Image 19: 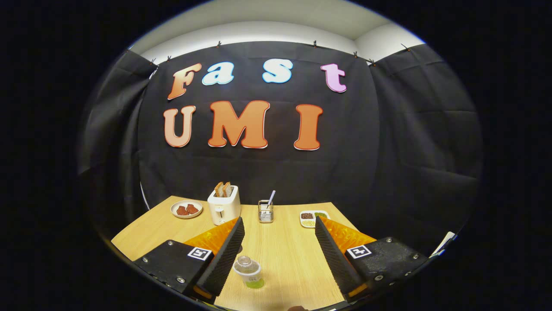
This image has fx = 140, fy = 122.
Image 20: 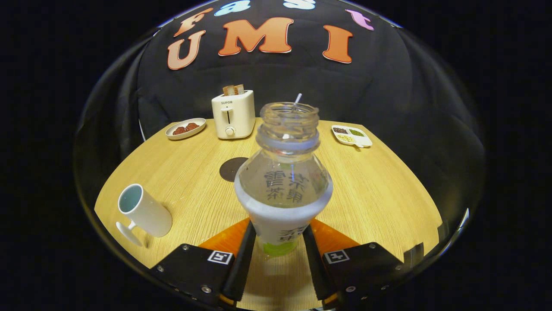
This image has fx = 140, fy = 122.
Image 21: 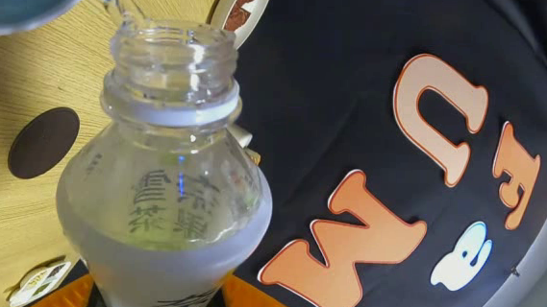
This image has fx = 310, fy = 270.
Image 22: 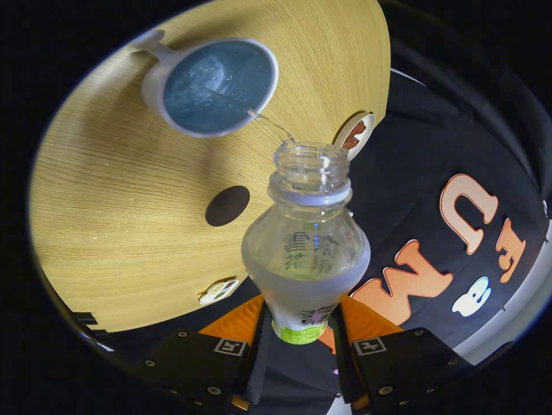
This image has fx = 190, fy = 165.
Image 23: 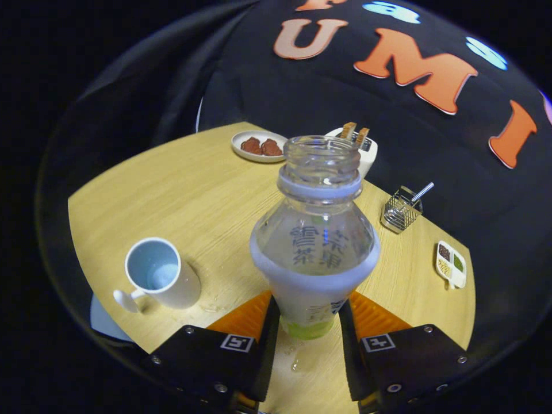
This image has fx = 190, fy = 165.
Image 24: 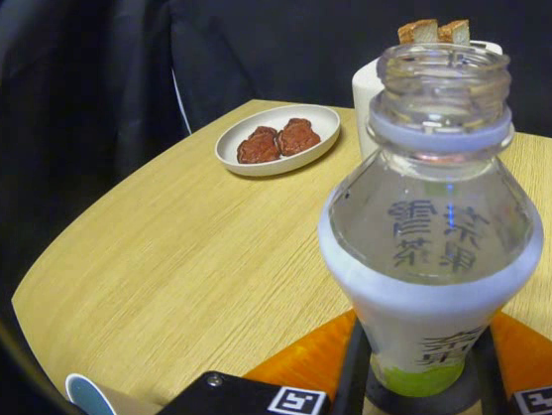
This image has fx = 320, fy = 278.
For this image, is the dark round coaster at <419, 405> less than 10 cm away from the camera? No.
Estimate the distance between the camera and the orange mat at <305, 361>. 10.7 cm.
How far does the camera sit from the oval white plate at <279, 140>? 50.5 cm.
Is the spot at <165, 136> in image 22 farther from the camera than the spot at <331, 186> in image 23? Yes.
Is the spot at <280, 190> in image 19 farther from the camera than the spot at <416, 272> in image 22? Yes.
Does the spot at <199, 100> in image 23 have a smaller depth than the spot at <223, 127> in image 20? No.
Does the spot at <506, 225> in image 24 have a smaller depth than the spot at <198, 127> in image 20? Yes.
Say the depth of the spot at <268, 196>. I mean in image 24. 43.2 cm.
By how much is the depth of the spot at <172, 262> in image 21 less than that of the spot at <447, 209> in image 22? 44.6 cm.
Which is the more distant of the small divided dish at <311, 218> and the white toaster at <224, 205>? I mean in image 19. The small divided dish.
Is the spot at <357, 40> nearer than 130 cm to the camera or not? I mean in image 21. Yes.
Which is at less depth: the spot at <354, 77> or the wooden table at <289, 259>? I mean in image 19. The wooden table at <289, 259>.
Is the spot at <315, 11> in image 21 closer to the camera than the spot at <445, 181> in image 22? No.
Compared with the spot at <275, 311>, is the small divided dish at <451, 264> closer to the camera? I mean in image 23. No.
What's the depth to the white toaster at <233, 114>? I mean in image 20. 40.2 cm.
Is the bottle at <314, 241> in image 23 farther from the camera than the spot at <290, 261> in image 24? No.
